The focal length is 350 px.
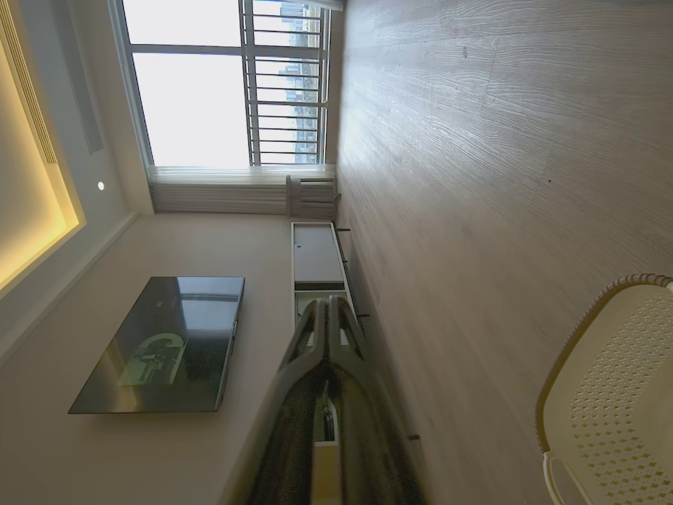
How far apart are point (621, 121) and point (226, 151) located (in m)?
3.821

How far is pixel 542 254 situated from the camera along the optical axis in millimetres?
701

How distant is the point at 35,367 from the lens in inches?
75.70

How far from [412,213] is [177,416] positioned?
1519mm

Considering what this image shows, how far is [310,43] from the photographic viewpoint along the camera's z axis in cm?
342.2

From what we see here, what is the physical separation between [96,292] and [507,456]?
2.836 meters

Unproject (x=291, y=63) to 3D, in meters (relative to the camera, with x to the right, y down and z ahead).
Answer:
(-0.463, -1.935, 3.492)

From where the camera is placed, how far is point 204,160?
151.69 inches

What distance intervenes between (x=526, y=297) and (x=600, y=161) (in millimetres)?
312

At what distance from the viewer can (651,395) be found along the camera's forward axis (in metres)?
0.425

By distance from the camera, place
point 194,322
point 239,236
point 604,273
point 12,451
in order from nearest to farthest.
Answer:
point 604,273 → point 12,451 → point 194,322 → point 239,236

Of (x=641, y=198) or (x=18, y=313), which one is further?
(x=18, y=313)

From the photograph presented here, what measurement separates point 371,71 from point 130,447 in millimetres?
2412

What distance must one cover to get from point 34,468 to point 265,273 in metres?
1.779

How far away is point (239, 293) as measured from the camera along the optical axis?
2.434 metres

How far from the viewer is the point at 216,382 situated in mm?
1786

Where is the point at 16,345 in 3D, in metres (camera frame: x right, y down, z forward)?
(-1.999, 0.582, 2.037)

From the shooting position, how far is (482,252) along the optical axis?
36.37 inches

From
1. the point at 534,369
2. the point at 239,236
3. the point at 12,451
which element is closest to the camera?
the point at 534,369

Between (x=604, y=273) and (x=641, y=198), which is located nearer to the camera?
(x=641, y=198)

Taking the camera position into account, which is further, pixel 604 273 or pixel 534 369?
pixel 534 369

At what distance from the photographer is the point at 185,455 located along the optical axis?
1.549 meters

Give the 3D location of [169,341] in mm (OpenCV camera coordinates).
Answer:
(-987, 529, 2001)
